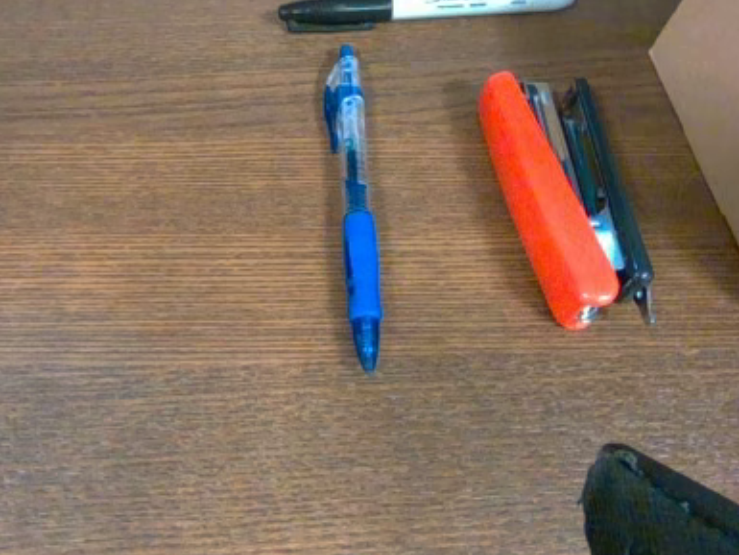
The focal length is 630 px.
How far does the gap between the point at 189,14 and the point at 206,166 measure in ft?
0.298

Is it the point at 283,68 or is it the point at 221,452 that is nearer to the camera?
the point at 221,452

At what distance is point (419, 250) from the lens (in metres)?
0.231

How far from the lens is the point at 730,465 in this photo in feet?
0.678

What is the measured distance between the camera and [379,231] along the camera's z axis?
0.763 feet

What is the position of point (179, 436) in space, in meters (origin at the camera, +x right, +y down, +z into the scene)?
(-0.059, 0.050, 0.189)

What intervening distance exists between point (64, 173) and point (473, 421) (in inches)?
6.91

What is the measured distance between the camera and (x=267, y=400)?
0.650 ft

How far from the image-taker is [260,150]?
0.244m

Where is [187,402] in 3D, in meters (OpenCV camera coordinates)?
(-0.058, 0.040, 0.194)

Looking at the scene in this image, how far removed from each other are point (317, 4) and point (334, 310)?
145 millimetres

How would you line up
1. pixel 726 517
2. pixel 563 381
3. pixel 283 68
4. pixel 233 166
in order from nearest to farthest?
1. pixel 726 517
2. pixel 563 381
3. pixel 233 166
4. pixel 283 68

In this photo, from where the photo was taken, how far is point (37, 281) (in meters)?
0.207

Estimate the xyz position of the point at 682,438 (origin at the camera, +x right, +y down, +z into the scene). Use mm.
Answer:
(96, 50, 209)

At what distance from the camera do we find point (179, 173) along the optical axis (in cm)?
23.5

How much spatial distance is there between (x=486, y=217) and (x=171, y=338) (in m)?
0.123

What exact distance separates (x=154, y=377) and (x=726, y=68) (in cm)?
23.7

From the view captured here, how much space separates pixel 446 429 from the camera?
20.1 centimetres

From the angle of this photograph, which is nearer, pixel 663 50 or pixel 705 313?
pixel 705 313

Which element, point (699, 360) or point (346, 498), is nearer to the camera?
point (346, 498)

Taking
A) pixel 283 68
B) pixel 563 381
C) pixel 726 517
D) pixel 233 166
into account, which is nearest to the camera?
pixel 726 517

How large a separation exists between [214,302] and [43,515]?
0.273ft

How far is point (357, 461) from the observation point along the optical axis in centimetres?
19.3
